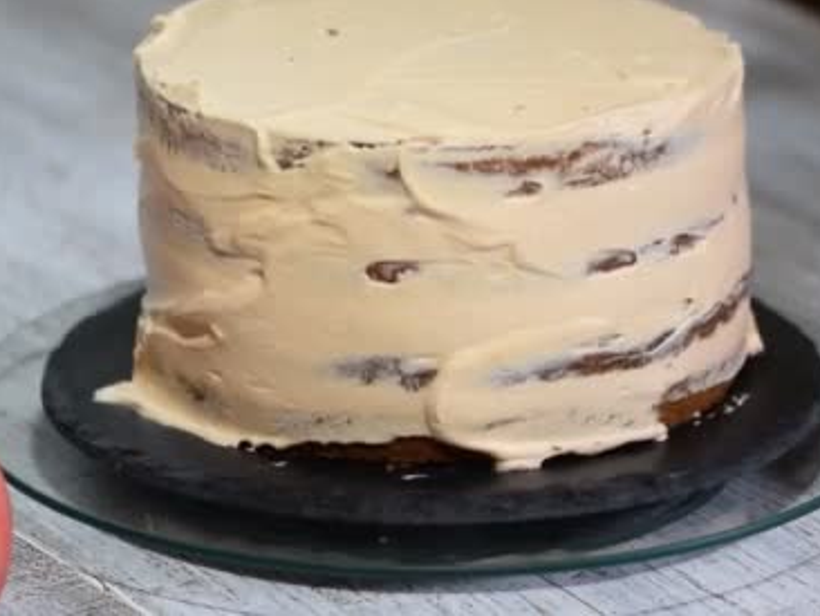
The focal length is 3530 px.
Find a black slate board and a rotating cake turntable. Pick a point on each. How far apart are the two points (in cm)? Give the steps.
Black slate board: at (433, 489), depth ≈ 110.8 cm
Rotating cake turntable: at (402, 511), depth ≈ 109.1 cm
Difference across the image ≈ 1.2 cm
Depth difference = 110.8 - 109.1 = 1.7 cm
Total distance = sqrt(difference across the image^2 + depth difference^2) = sqrt(1.2^2 + 1.7^2) = 2.1 cm
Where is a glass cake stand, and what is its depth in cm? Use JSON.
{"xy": [453, 545], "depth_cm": 110.4}
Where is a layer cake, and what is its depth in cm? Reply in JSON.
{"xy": [440, 216], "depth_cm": 109.8}
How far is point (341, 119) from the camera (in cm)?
111.0
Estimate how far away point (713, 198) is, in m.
1.150
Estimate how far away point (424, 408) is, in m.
1.120
